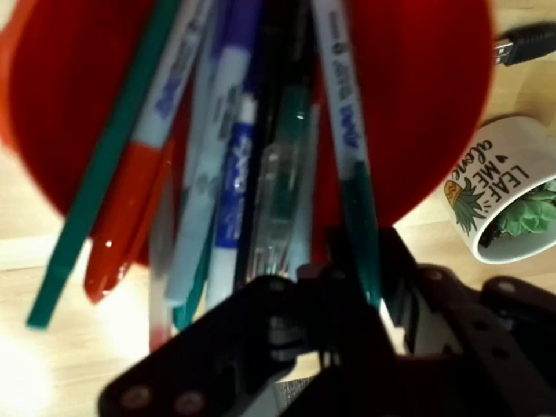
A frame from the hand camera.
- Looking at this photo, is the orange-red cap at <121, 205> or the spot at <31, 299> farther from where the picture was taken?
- The spot at <31, 299>.
